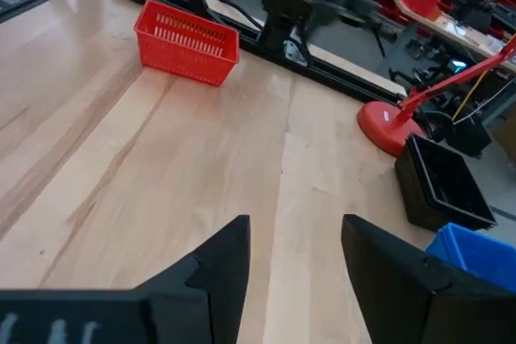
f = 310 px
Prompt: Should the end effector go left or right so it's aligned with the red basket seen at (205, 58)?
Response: Left, as far as I can tell.

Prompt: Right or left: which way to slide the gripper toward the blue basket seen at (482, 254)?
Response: Right, that's it.

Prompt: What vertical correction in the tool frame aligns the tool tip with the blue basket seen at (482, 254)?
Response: Move 18.3 cm down.

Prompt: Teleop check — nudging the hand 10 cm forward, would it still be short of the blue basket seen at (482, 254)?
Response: Yes.

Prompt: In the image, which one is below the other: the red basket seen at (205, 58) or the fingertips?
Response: The fingertips appear below the red basket seen at (205, 58) in the image.

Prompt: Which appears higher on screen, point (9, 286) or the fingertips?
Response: In the picture, the fingertips appear higher than point (9, 286).

